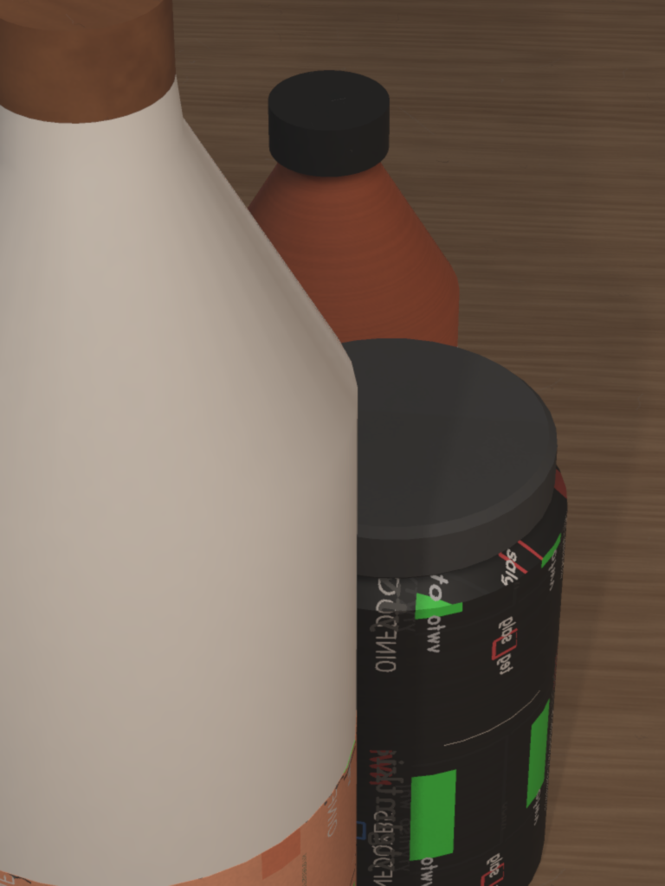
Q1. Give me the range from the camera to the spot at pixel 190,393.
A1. ~15.6 in.

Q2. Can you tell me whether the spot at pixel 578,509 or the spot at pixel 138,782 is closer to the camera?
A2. The spot at pixel 138,782.

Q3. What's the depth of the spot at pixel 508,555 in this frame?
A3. ~22.3 in.

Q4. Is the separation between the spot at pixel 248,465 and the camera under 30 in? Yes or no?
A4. Yes.

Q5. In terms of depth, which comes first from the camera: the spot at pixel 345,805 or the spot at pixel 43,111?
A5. The spot at pixel 43,111.

